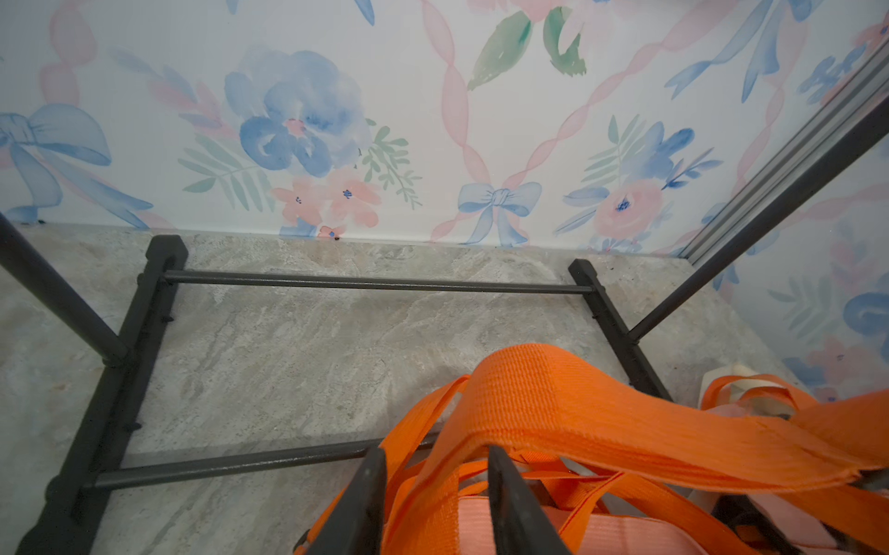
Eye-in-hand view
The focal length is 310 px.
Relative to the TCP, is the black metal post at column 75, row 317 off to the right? No
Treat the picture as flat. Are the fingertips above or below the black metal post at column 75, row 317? Below
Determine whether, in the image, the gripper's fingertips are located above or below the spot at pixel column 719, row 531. Above
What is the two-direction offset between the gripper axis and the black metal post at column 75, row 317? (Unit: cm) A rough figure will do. 26 left and 3 down
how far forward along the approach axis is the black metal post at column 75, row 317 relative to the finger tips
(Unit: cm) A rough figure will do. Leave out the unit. 13
